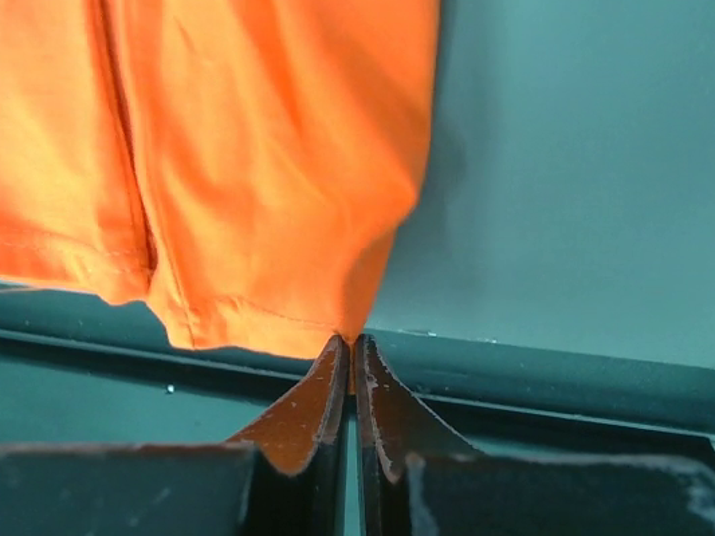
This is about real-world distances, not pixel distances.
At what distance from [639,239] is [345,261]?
3.09 inches

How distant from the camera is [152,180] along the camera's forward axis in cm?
15.4

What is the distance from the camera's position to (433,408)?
189 millimetres

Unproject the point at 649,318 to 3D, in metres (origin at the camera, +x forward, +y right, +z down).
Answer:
(0.146, 0.083, 0.014)

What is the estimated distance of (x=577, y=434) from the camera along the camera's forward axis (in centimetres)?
17.5

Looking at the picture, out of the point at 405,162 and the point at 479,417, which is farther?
the point at 479,417

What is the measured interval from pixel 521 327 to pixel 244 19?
0.12m

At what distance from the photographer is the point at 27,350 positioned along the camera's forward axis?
242 millimetres

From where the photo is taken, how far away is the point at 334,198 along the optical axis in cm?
13.9

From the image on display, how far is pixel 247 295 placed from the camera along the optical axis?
0.515 ft

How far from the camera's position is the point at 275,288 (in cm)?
15.2

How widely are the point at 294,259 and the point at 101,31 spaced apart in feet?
0.28

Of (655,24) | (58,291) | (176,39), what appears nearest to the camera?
(655,24)

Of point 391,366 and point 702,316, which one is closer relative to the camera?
point 702,316

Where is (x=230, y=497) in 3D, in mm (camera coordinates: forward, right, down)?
(32, -8, 14)

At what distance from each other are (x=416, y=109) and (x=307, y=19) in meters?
0.03

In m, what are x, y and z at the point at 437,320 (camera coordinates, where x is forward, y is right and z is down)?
(0.167, 0.026, 0.017)

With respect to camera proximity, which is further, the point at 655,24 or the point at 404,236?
the point at 404,236

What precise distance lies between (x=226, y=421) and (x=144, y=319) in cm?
5.4

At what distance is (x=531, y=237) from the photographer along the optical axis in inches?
5.77

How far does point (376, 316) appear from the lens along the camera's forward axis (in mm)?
174

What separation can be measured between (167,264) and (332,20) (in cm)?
8.7

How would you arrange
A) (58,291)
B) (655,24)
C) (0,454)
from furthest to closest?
1. (58,291)
2. (655,24)
3. (0,454)
